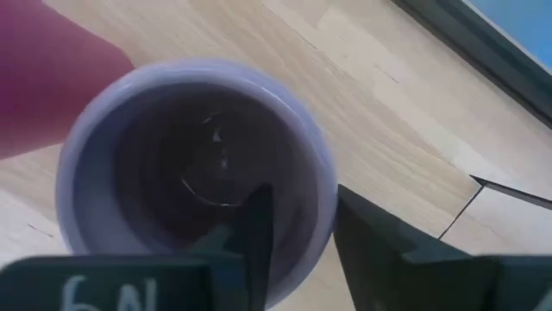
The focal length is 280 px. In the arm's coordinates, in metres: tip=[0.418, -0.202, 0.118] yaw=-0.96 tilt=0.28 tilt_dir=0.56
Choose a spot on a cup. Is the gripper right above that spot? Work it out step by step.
Cup: pixel (194, 132)
Spot straight below the gripper: (301, 202)
Error right in the image ≈ -0.053 m
Error up in the image ≈ 0.026 m
Image right, in the arm's axes = (cos(yaw), sin(yaw)) = (cos(-0.96), sin(-0.96)) = (0.574, -0.819)
Image up, in the arm's axes = (-sin(yaw), cos(yaw)) = (0.819, 0.574)
Move = error right × image right + error up × image up = -0.053 × (0.574, -0.819) + 0.026 × (0.819, 0.574) = (-0.009, 0.058) m
Target = tip + move = (0.418, -0.202) + (-0.009, 0.058) = (0.409, -0.144) m
Distance to move = √((-0.009)² + 0.058²) = 0.059 m
Lined up (within 0.02 m)? 0.059 ≥ 0.02, so no
